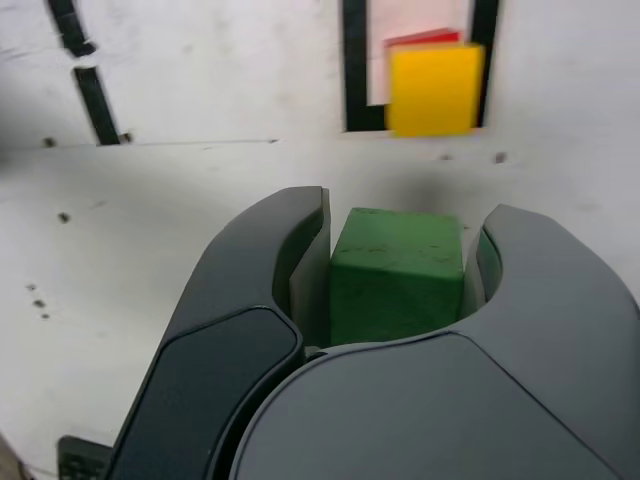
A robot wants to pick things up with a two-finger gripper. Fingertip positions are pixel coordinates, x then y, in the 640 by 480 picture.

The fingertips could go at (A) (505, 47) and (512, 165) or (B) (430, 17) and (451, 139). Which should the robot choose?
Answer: B

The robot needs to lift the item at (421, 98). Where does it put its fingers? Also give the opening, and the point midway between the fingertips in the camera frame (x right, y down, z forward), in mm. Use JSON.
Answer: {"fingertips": [[366, 91], [483, 82]], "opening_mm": 64, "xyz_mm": [60, -85, 216]}

